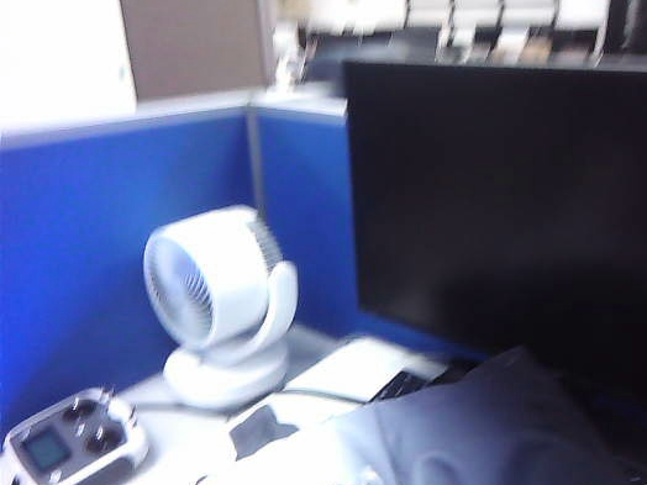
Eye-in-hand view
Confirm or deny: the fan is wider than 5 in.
yes
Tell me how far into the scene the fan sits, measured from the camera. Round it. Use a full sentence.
The range from the camera to the fan is 33 in.
